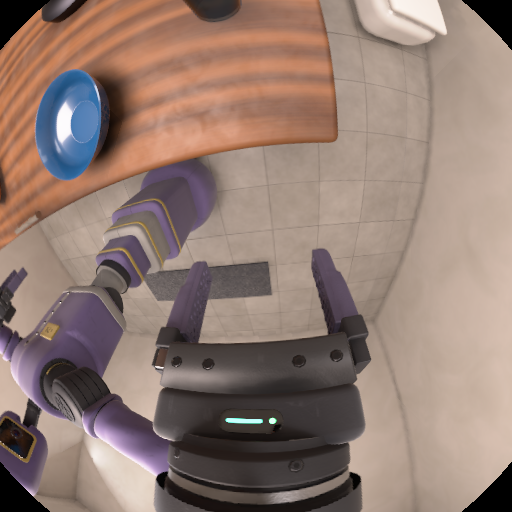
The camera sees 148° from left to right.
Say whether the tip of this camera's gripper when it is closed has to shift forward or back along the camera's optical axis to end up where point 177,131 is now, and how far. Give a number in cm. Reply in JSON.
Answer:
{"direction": "forward", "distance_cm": 8.3}

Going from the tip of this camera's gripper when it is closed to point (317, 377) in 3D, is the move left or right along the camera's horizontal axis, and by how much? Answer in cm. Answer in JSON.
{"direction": "right", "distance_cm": 1.7}

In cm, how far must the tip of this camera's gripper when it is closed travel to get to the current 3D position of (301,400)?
9.2

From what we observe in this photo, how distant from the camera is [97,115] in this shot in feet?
0.565

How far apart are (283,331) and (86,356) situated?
1.979m

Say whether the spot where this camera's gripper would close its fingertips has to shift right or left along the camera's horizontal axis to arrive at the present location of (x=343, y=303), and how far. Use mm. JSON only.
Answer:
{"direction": "right", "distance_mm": 39}

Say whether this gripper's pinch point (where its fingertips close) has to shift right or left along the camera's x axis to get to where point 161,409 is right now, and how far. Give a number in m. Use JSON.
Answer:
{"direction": "left", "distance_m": 0.034}

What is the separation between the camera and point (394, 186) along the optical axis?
3.345 feet

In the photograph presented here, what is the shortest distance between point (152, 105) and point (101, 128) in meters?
0.075

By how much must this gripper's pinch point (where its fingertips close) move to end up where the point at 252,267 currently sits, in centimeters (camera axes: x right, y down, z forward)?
(-2.8, 7.8, 130.1)

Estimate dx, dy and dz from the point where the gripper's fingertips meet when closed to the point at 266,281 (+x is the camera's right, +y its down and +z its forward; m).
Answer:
(0.079, 0.192, 1.390)

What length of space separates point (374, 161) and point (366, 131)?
0.628 ft

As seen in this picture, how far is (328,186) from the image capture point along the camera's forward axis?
1.061 meters

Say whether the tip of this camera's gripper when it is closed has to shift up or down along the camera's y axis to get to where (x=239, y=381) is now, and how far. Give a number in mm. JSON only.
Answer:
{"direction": "down", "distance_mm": 35}

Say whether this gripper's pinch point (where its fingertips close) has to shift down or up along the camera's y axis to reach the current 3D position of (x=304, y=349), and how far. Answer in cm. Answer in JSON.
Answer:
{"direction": "down", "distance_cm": 2.6}

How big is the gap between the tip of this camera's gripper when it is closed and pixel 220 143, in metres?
0.188

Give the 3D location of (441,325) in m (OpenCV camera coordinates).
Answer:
(1.263, 0.473, 0.864)

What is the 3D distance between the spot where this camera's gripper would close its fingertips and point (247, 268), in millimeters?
1312

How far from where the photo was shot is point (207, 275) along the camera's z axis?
0.128m

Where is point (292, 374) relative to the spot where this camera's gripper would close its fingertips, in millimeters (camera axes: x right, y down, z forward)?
(9, 32, -75)
